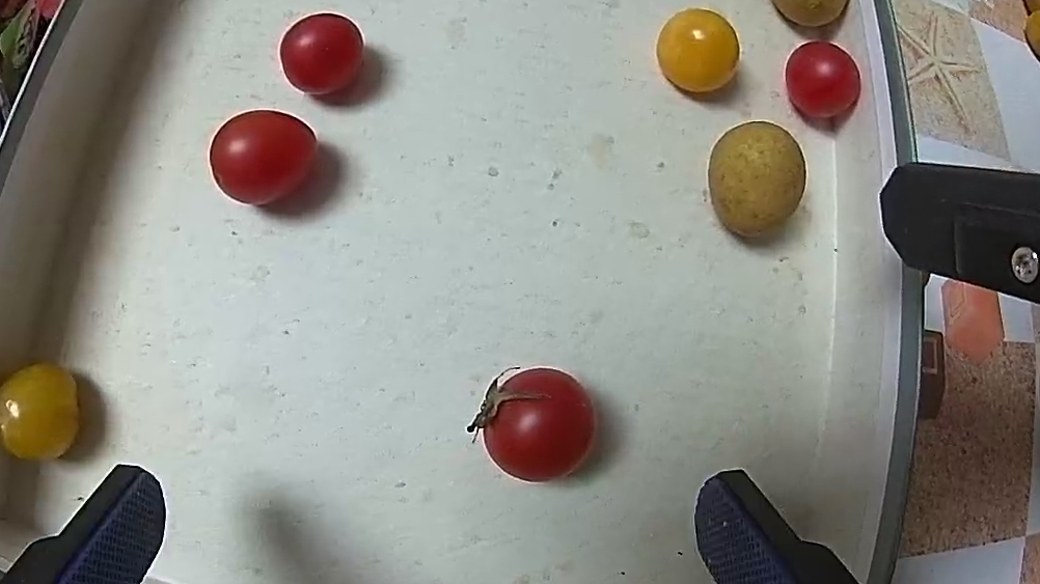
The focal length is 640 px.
Q1. Would the red cherry tomato located at <262, 151> be in the half of this photo touching the neighbouring image if the neighbour went on the right?
A1. No

Q2. Would the centre of the photo get closer to the white tray located at <296, 367> if the white tray located at <296, 367> were nudged slightly rightward?
A2. Yes

